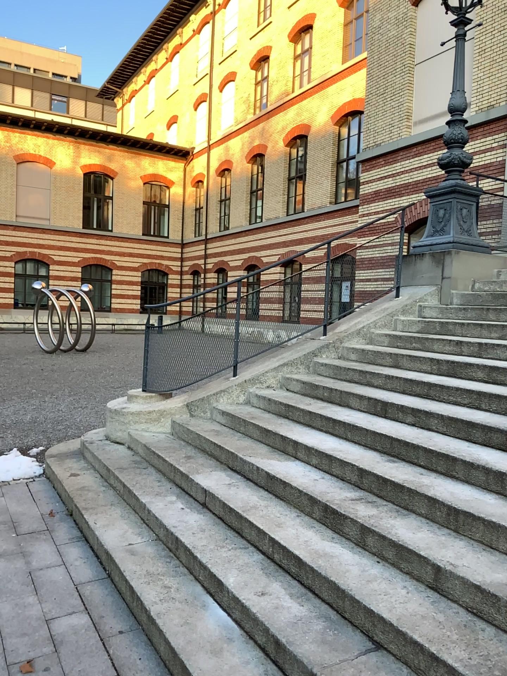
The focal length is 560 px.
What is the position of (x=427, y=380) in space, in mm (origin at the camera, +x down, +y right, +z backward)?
(380, 1343, -4293)

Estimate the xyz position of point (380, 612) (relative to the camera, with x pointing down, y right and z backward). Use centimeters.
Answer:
(115, 52, -229)

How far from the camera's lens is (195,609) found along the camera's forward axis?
275cm

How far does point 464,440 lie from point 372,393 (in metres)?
1.05

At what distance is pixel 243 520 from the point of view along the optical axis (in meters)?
3.31

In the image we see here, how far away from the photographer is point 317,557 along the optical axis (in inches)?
107

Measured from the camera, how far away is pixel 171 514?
3.60 m

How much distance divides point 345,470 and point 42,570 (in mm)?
1969

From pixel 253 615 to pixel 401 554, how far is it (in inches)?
29.1

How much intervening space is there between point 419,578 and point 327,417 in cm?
190

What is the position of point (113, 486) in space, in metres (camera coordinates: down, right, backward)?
(1.23, -1.10, -4.43)

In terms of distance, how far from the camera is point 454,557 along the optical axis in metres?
2.45

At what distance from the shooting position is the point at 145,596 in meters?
2.85

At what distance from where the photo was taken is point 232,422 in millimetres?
4828

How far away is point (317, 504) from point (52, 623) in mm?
1531

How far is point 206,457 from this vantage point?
445cm

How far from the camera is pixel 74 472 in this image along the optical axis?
16.3ft
